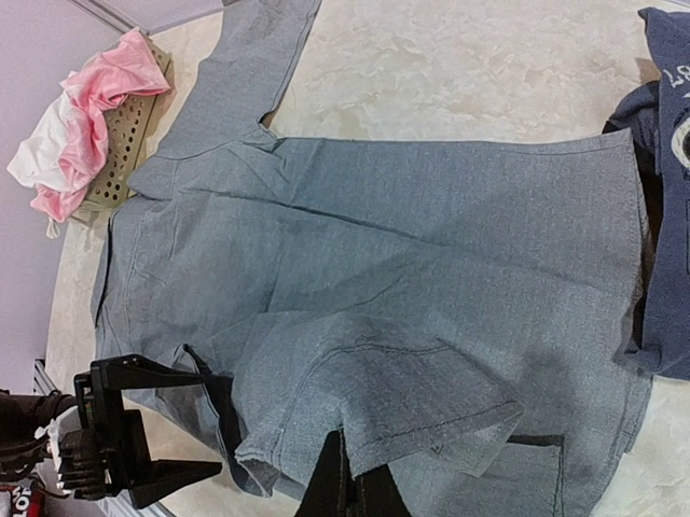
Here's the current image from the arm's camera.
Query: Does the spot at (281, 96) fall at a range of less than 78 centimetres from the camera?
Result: yes
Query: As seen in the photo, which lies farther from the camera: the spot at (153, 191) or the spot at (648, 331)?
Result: the spot at (153, 191)
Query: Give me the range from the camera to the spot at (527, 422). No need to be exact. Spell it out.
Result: twenty-two centimetres
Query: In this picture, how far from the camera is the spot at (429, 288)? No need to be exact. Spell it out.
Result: twenty-seven centimetres
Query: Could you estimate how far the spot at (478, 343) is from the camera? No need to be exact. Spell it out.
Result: twenty-five centimetres
